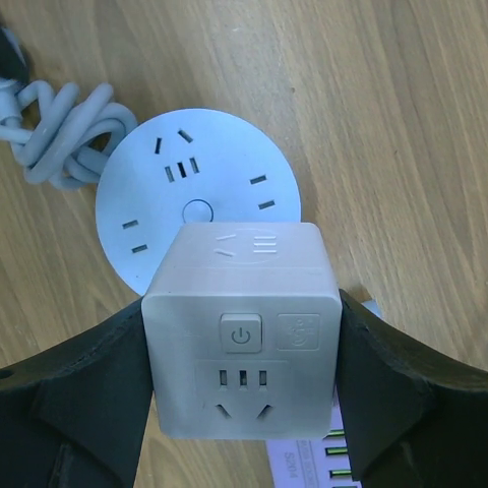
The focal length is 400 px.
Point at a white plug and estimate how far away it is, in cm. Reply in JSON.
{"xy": [243, 304], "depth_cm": 11.6}
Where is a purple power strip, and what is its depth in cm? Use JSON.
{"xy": [302, 463], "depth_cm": 20.5}
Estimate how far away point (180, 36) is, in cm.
21.4
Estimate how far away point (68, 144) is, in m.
0.176
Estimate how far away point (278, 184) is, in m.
0.193
